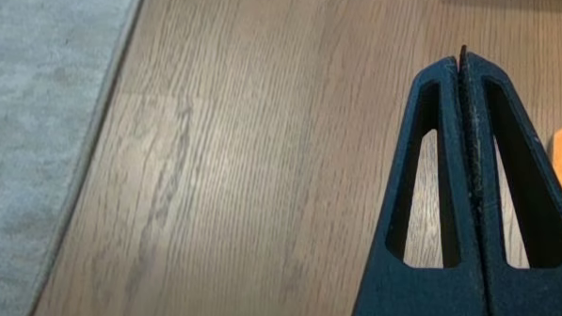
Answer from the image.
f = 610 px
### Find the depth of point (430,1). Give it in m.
~0.823 m

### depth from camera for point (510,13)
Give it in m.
~0.796 m

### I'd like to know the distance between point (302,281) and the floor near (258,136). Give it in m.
~0.192 m

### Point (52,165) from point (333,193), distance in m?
~0.350 m

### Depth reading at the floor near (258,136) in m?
~0.793 m

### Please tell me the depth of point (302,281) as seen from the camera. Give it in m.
~0.719 m

